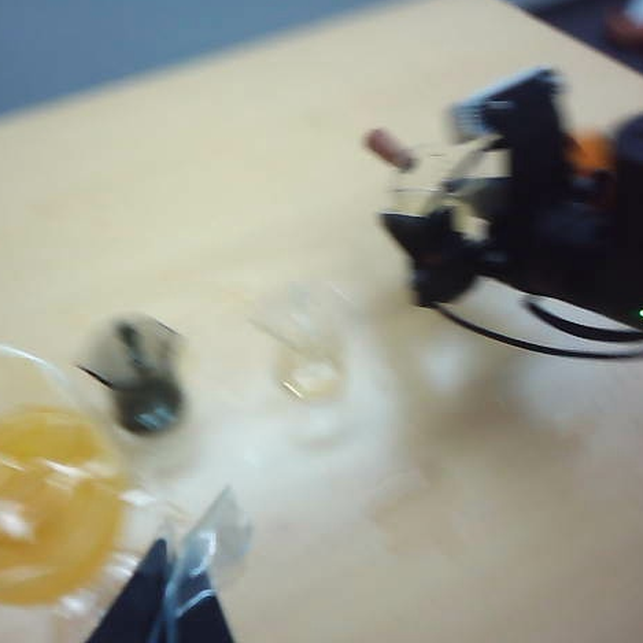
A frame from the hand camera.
remaining fingertip advance to the juice @ (25, 506) (metres): 0.101
side offset from the gripper to the juice @ (25, 506) (metres): 0.068 to the left
